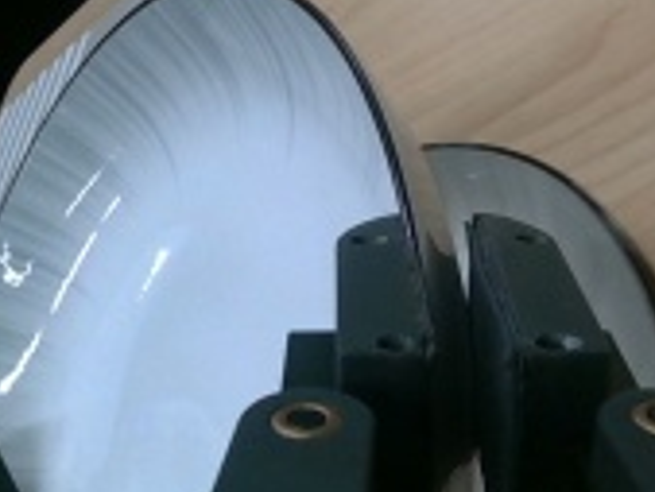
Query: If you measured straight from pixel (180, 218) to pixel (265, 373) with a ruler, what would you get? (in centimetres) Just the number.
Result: 5.0
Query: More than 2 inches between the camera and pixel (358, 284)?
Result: Yes.
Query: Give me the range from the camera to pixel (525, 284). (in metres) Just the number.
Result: 0.089
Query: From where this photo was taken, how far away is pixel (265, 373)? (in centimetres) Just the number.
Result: 15.4
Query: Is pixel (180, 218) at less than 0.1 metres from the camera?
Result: No.
